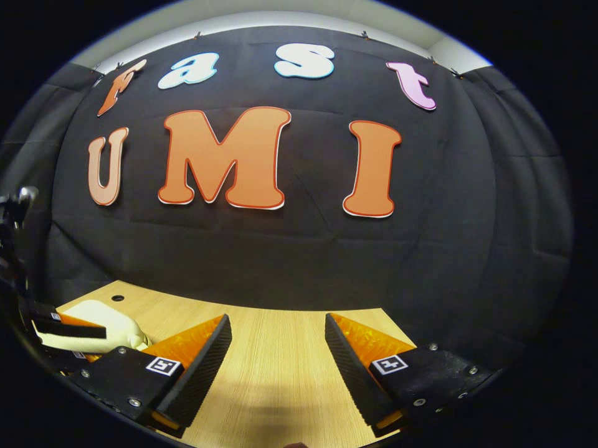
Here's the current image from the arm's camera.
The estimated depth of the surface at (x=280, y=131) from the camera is 18.1 in.
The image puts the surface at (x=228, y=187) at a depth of 18.8 in.
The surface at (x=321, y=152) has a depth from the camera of 19.0 in.
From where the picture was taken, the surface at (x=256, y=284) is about 22.2 in away.
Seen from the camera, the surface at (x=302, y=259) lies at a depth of 21.5 in.
